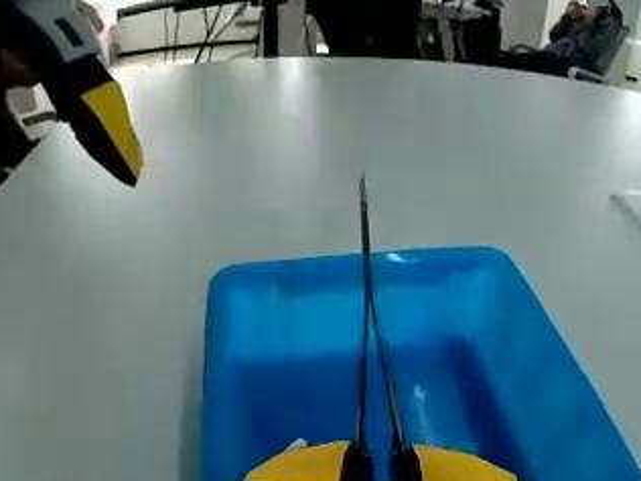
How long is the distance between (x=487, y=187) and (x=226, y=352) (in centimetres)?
25.3

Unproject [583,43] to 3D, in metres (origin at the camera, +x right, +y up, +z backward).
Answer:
(1.301, 1.036, -1.723)

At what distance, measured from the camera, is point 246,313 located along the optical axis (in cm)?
16.5

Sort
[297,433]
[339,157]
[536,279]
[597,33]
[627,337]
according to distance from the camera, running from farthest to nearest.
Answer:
[597,33], [339,157], [536,279], [627,337], [297,433]

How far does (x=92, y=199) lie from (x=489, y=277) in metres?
0.290

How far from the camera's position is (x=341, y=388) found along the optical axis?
175 millimetres

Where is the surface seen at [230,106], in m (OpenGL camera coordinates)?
(-0.105, 0.150, -0.462)

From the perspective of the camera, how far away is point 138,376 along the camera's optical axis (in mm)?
179

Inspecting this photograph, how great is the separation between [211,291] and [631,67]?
3.543m

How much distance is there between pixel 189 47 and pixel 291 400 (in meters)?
4.354

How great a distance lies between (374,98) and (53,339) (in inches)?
16.67

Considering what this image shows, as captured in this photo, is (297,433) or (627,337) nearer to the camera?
(297,433)

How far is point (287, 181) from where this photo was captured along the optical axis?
32.2 cm

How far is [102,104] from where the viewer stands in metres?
0.163

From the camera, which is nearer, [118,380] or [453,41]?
[118,380]

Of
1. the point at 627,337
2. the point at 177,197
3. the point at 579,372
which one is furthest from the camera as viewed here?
the point at 177,197

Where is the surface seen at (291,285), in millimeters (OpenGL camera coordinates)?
(-12, -17, -165)

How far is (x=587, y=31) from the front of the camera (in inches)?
66.84

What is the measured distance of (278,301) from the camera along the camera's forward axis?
167 millimetres

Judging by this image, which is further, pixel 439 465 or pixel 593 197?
pixel 593 197

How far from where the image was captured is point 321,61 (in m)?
0.643

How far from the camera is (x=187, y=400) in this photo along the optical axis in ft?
0.561

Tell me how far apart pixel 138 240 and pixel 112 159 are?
0.349 feet
